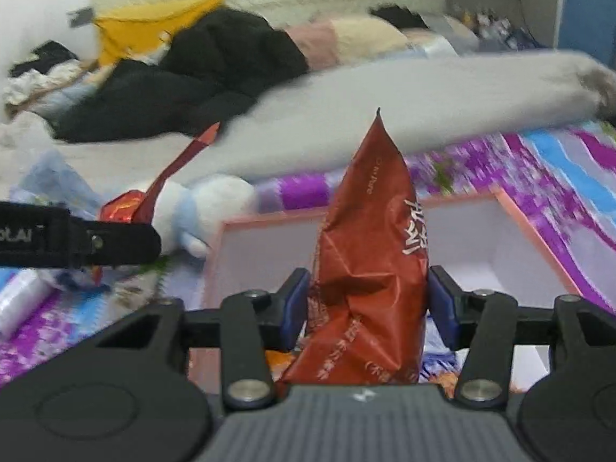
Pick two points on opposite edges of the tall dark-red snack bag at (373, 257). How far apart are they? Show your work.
Real size: about 3.9 cm
Edge pixels: (318, 243), (426, 272)
Size in the image = sqrt((426 - 318)^2 + (272 - 243)^2) = 112 px
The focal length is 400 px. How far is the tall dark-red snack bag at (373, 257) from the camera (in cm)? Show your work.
Distance = focal length * real size / size in the image = 400 * 3.9 / 112 = 13.9 cm
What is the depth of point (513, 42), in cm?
184.4
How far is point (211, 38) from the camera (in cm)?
89.6
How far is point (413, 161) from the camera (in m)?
0.66
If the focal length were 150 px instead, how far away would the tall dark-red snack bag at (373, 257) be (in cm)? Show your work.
Distance = focal length * real size / size in the image = 150 * 3.9 / 112 = 5.2 cm
